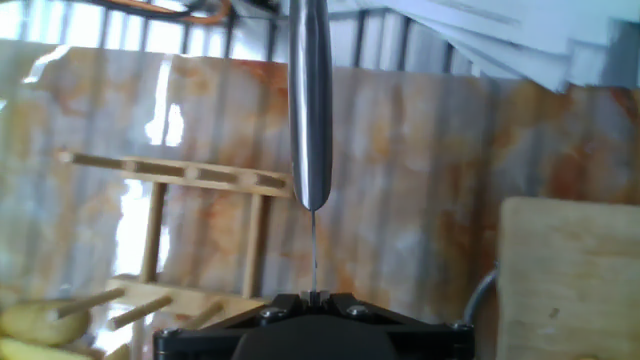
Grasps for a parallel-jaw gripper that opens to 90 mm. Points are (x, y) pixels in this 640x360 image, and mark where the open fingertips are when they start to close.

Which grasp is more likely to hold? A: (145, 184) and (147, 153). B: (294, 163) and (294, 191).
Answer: A

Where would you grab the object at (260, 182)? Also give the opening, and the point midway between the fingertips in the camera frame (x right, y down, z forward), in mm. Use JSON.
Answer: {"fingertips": [[158, 184], [160, 152]], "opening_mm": 24, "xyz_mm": [-121, -5, 336]}

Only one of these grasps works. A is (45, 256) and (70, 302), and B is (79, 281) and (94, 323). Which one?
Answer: B

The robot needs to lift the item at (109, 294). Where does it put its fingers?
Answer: [[74, 287], [89, 323]]

